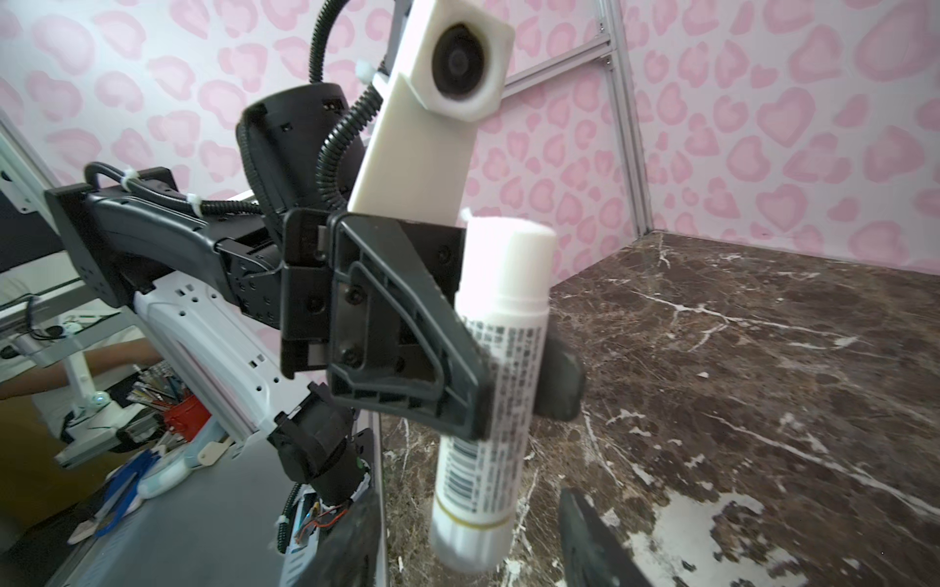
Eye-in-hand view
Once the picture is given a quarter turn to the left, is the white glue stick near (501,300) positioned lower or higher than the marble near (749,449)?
lower

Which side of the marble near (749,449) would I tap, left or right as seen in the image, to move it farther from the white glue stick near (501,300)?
left

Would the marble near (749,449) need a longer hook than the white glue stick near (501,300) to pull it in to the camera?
yes

